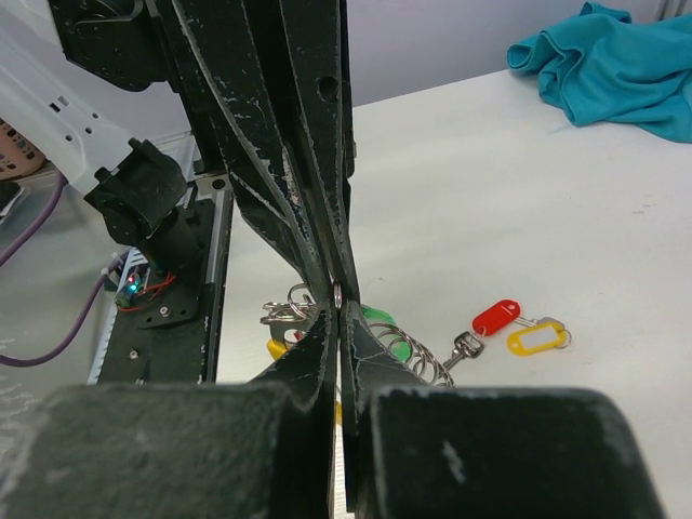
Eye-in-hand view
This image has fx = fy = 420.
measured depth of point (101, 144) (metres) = 0.386
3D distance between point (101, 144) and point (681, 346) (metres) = 0.526
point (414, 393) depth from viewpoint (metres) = 0.035
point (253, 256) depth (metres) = 0.501
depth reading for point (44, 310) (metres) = 0.514
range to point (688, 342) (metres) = 0.333
